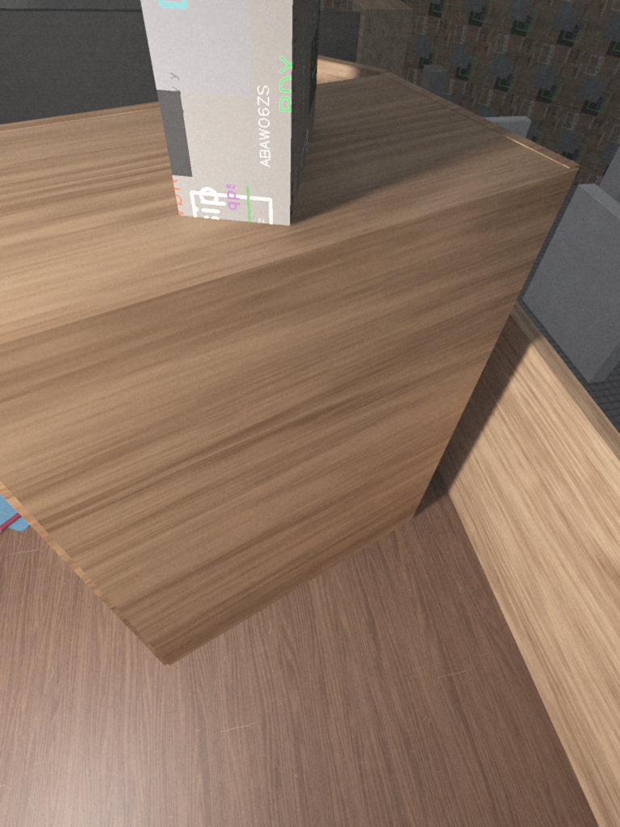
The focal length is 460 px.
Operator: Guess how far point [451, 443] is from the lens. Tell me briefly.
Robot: It's roughly 74.1 centimeters from the lens.
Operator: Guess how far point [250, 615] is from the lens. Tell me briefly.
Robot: It's roughly 63.3 centimeters from the lens.
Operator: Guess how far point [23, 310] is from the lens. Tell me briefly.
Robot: It's roughly 20.4 centimeters from the lens.
